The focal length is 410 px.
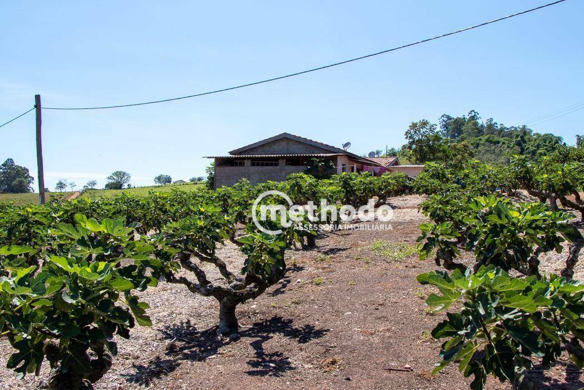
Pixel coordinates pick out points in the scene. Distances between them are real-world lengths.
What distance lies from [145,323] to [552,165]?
1544cm

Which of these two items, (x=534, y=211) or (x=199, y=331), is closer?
(x=534, y=211)

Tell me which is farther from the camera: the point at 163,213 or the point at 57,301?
the point at 163,213

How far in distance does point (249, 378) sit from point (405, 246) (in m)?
6.63

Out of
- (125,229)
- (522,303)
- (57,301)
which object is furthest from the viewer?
(125,229)

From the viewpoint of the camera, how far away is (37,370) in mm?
2430

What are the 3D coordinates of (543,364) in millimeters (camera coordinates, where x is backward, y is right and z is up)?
(-2893, 1821, -1227)

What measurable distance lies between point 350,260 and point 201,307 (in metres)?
3.65

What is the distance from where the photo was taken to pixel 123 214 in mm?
9070

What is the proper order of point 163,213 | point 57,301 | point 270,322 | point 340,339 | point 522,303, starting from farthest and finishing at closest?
point 163,213 > point 270,322 > point 340,339 > point 57,301 > point 522,303

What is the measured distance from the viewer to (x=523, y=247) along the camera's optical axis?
3643 millimetres

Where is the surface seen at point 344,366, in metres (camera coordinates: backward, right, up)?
(-4.55, 0.59, -1.92)

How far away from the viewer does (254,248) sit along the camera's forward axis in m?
5.59

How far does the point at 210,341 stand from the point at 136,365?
102 centimetres

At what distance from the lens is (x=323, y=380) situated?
4.29 metres

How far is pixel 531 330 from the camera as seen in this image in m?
2.18

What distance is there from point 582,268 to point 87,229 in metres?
7.63

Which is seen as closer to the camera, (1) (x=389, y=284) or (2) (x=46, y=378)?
(2) (x=46, y=378)

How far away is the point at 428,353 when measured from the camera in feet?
15.0

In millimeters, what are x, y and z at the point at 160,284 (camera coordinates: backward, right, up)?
(-8783, -2826, -1927)

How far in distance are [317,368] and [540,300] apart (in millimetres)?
3045

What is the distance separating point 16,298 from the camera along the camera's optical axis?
2383mm

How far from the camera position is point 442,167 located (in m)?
18.8
